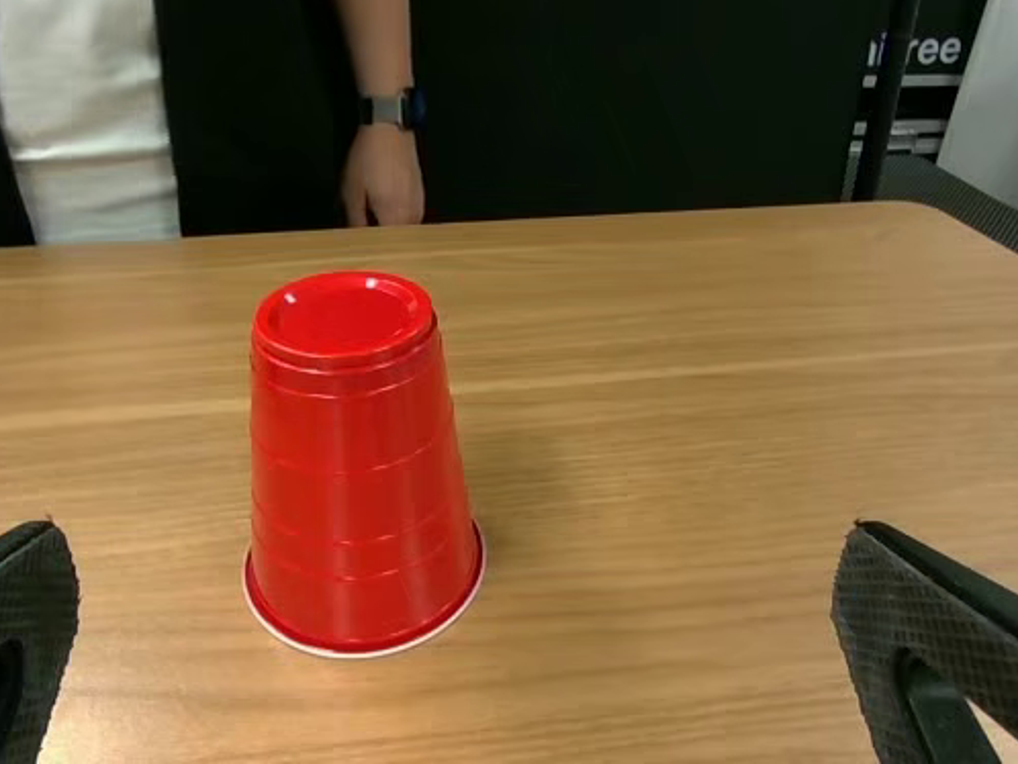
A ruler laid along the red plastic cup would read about 137 millimeters.
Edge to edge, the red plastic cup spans 74 millimeters.
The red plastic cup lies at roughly 265 millimeters from the camera.
